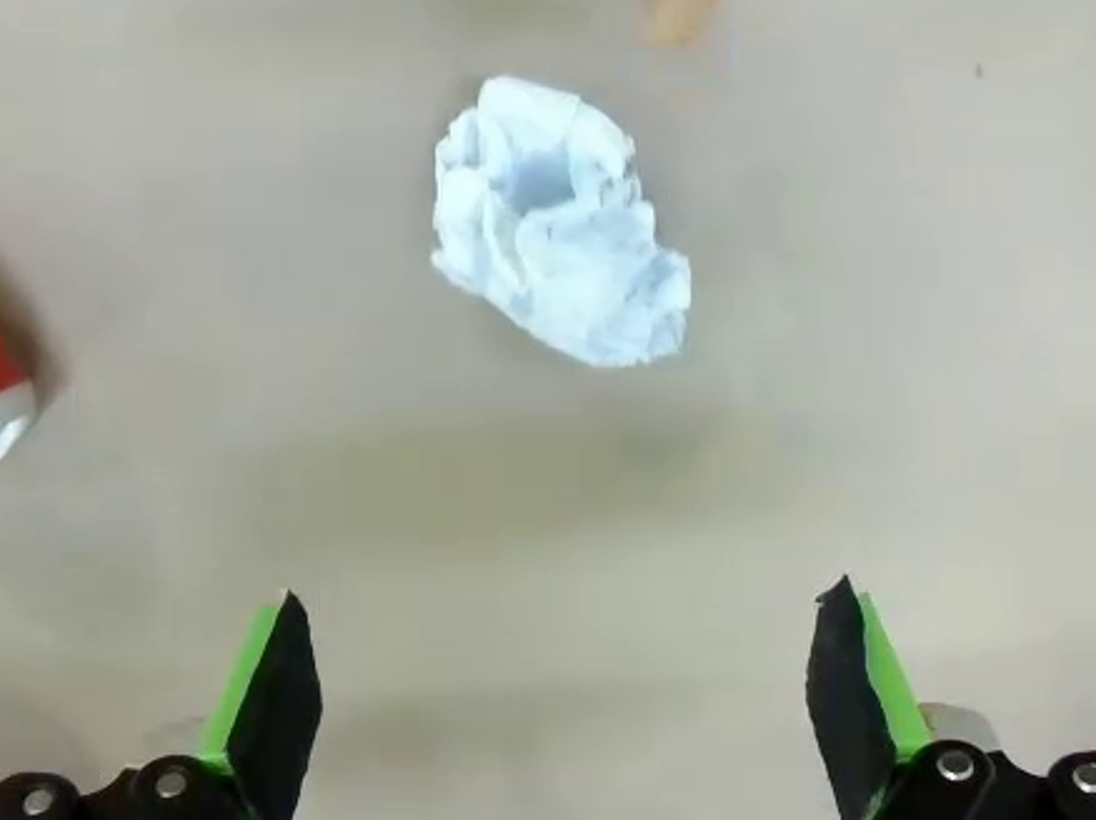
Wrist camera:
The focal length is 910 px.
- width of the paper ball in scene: 62 mm.
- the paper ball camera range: 173 mm.
